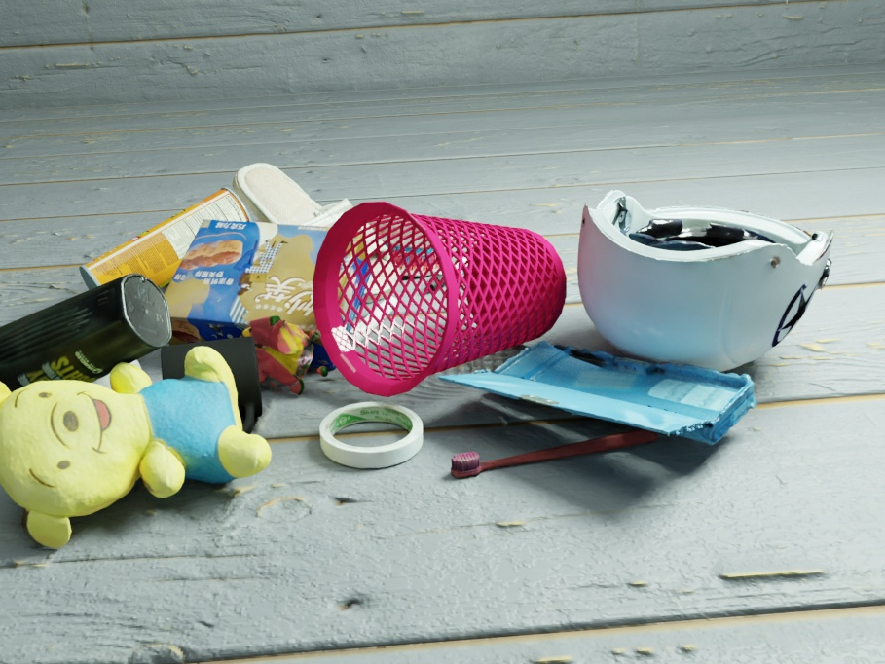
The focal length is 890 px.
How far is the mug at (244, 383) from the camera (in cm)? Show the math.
Opposite edges: (163, 378), (259, 379)
Actual size parallel to the image plane ≈ 9.1 cm
Size in the image = √((259 - 163)² + (379 - 378)²) = 96 px
Depth = focal length · actual size / size in the image = 890 · 9.1 / 96 = 84.4 cm
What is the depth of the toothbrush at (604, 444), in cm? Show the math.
Opposite edges: (450, 467), (656, 433)
Actual size parallel to the image plane ≈ 18.0 cm
Size in the image = √((656 - 450)² + (467 - 433)²) = 209 px
Depth = focal length · actual size / size in the image = 890 · 18.0 / 209 = 76.7 cm
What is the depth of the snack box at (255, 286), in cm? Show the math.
Opposite edges: (164, 291), (312, 291)
Actual size parallel to the image plane ≈ 16.7 cm
Size in the image = 312 - 164 = 148 px
Depth = focal length · actual size / size in the image = 890 · 16.7 / 148 = 100.4 cm
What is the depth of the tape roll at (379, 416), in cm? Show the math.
Opposite edges: (319, 435), (423, 435)
Actual size parallel to the image plane ≈ 9.5 cm
Size in the image = 423 - 319 = 104 px
Depth = focal length · actual size / size in the image = 890 · 9.5 / 104 = 81.3 cm
